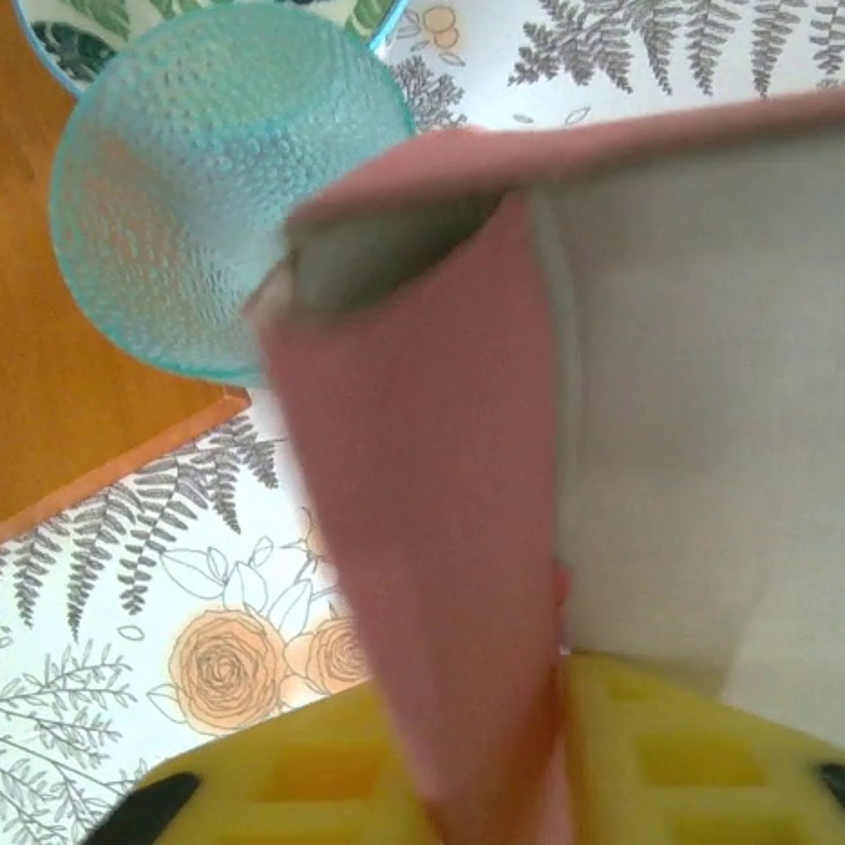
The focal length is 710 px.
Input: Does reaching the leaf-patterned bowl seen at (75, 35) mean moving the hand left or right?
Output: left
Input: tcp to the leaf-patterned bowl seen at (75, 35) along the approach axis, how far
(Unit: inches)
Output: 6.5
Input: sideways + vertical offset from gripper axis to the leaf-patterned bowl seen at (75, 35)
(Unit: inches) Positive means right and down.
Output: -5.0, -3.5
